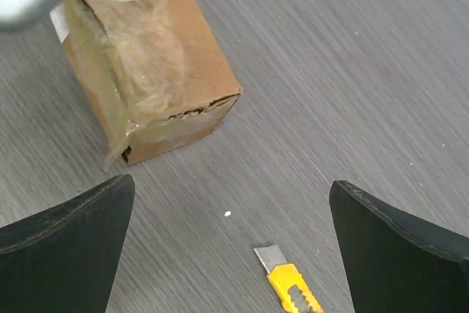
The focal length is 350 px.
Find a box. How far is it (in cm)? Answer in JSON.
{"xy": [149, 63], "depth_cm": 19.7}
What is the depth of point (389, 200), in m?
0.321
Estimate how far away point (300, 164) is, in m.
0.298
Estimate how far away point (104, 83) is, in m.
0.198
